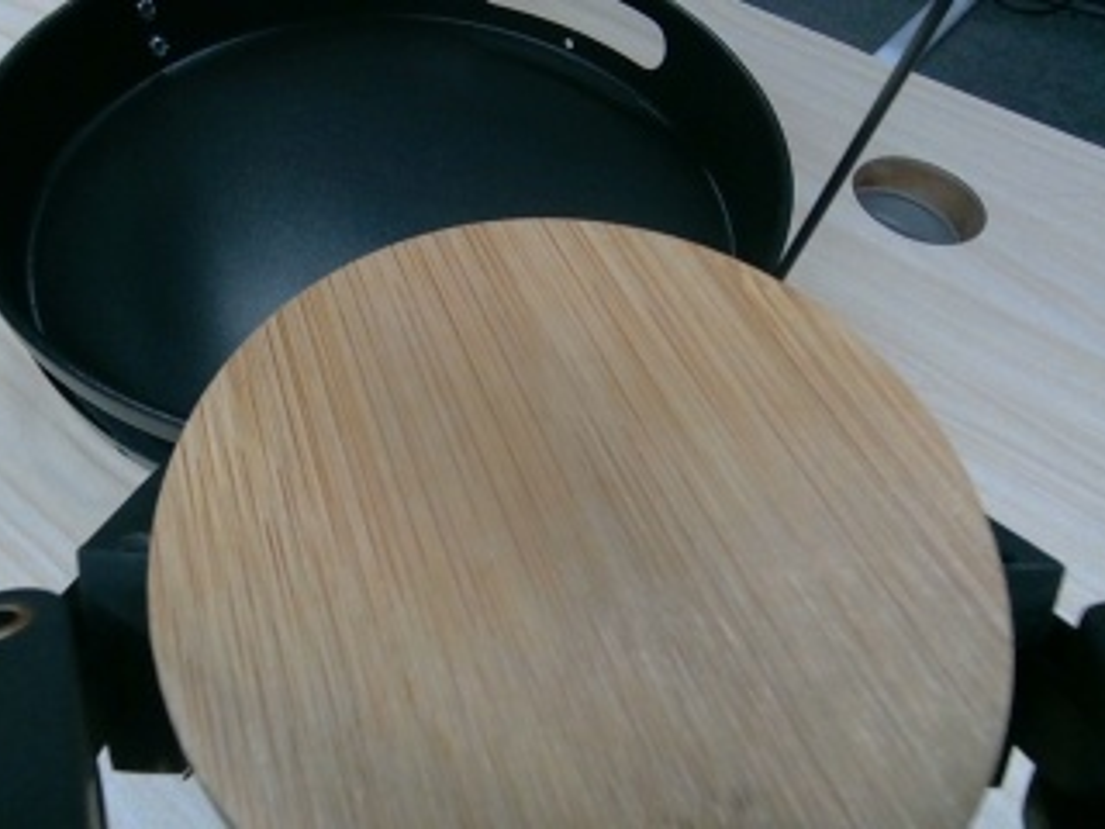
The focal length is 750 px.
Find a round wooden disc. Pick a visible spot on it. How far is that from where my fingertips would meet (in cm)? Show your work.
Where the fingertips would meet: at (513, 471), depth ≈ 11.2 cm
Round wooden disc: at (581, 585), depth ≈ 6.6 cm
Ahead = object depth - fingertip depth = 6.6 - 11.2 = -4.6 cm
Right of the fingertips ≈ 0.2 cm
Down from the fingertips ≈ 0.7 cm
Distance = sqrt(ahead^2 + right^2 + down^2) = sqrt((-4.6)^2 + 0.2^2 + 0.7^2) = 4.7 cm
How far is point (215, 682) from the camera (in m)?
0.062
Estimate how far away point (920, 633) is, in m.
0.064
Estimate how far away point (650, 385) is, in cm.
7.7
